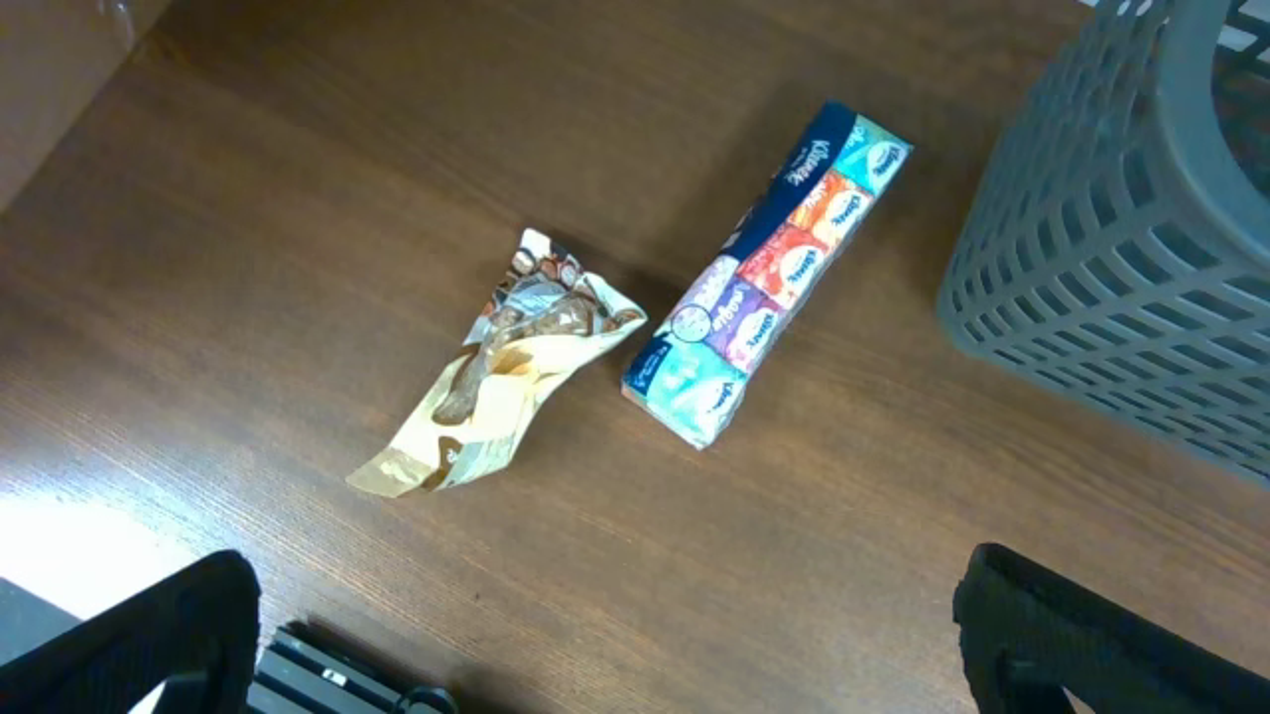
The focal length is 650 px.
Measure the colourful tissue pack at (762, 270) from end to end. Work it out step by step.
Actual size ≈ 26.6 cm
Edge pixels: (661, 421), (865, 118)
Size in the image = √((865 − 661)² + (421 − 118)²) = 365 px
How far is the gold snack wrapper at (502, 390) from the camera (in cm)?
42.7
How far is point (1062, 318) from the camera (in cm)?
35.4
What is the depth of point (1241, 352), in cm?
29.3
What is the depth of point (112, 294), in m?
0.477
